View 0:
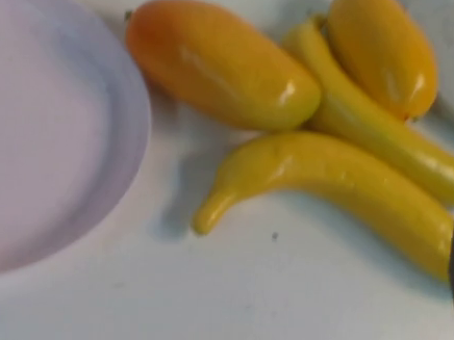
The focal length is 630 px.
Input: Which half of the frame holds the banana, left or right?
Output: Right
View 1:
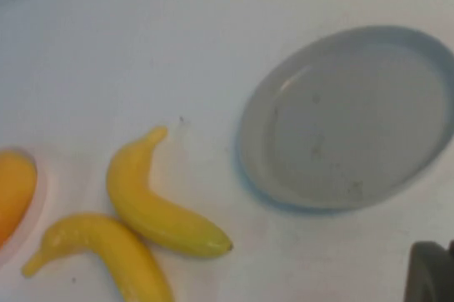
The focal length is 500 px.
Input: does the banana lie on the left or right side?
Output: Left
